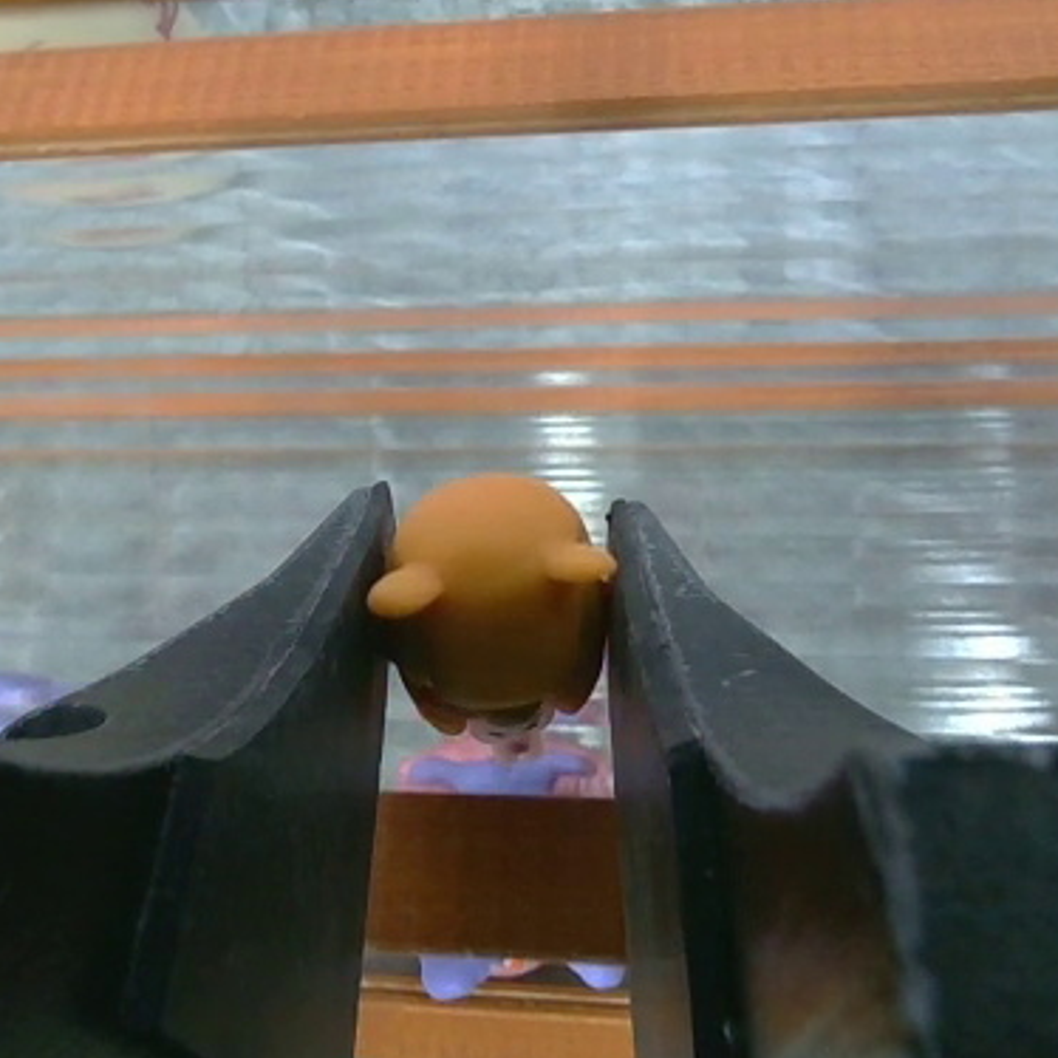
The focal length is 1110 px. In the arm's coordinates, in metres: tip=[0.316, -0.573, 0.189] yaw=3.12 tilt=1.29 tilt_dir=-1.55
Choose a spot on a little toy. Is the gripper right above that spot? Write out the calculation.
Little toy: pixel (493, 609)
Spot straight below the gripper: (509, 526)
Error right in the image ~ 0.003 m
Error up in the image ~ -0.017 m
Image right, in the arm's axes = (cos(yaw), sin(yaw)) = (cos(3.12), sin(3.12)) = (-1.000, 0.022)
Image up, in the arm's axes = (-sin(yaw), cos(yaw)) = (-0.022, -1.000)
Move = error right * image right + error up * image up = 0.003 * (-1.000, 0.022) + (-0.017) * (-0.022, -1.000) = (-0.003, 0.017) m
Target = tip + move = (0.316, -0.573) + (-0.003, 0.017) = (0.313, -0.556) m
Distance to move = sqrt((-0.003)**2 + 0.017**2) = 0.017 m
Lined up (within 0.02 m)? 0.017 < 0.02, so yes
